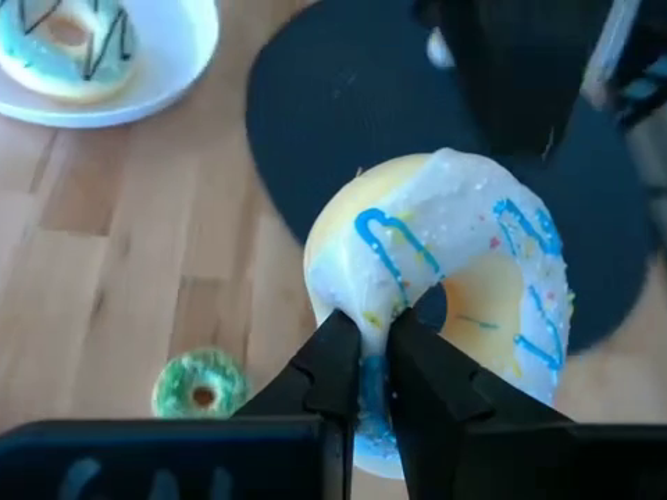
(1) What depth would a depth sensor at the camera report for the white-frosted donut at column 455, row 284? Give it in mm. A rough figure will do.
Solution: 126 mm.
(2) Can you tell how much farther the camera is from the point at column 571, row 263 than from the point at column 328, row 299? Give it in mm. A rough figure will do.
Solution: 258 mm.
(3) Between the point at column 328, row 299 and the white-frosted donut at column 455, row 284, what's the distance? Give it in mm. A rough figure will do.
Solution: 41 mm.
